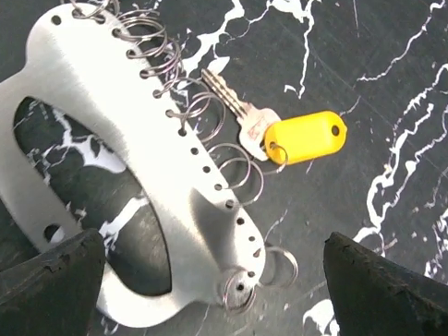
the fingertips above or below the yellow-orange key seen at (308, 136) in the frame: Below.
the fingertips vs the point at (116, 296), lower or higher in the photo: Higher.
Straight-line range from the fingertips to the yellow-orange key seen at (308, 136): 3.4 in.
